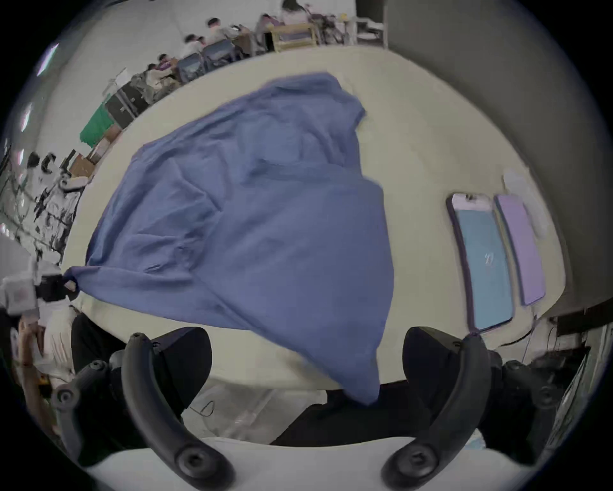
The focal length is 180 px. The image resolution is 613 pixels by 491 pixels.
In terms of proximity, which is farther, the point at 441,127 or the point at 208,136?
the point at 208,136

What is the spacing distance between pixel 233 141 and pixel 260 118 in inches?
2.85

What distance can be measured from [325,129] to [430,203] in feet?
0.598

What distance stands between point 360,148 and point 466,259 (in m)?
0.190

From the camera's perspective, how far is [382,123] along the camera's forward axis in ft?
0.767

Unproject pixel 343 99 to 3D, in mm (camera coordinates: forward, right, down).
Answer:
(275, 73, -284)

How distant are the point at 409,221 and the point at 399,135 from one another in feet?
0.498

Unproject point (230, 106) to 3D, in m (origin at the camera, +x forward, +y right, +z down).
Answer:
(0.332, -0.182, -0.337)

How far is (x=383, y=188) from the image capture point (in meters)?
0.191

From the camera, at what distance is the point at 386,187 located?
0.189 meters

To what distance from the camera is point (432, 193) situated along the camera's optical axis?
176 mm

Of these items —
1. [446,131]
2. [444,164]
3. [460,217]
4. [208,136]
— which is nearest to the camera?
[460,217]

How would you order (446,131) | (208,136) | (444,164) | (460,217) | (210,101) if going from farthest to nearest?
1. (210,101)
2. (208,136)
3. (446,131)
4. (444,164)
5. (460,217)

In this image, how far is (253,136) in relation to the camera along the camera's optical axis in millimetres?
257

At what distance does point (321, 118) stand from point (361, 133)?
0.077 meters

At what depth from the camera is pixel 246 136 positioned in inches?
10.26

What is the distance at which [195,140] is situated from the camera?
0.960ft

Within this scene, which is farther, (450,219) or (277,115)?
(277,115)

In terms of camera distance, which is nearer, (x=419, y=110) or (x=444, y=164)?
(x=444, y=164)

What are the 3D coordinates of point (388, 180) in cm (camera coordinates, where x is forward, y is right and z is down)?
(19.1, 9.6, -7.7)

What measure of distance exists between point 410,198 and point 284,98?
32.9 centimetres

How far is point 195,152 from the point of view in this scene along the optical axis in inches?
10.81

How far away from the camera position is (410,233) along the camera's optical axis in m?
0.169
